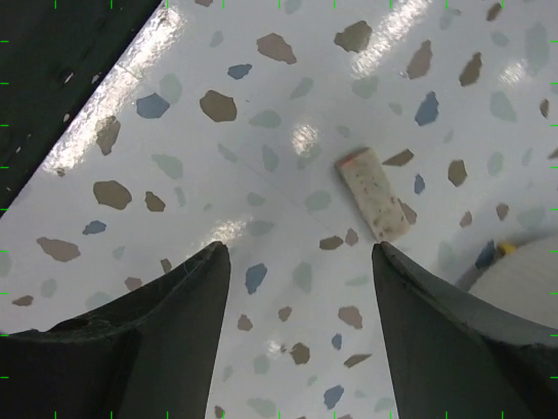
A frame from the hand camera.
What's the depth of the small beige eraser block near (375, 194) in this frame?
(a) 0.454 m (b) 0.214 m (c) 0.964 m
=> b
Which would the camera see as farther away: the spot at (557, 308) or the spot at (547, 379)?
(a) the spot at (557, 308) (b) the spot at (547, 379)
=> a
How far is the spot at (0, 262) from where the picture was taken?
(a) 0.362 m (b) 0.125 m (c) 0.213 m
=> c
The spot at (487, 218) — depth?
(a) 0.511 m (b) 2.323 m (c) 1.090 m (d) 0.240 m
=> d
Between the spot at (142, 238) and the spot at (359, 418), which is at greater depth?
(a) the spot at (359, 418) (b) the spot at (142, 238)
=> a
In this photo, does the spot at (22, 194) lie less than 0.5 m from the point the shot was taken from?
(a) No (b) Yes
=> b
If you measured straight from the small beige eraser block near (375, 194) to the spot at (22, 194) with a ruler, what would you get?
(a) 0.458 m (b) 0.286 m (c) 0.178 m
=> c
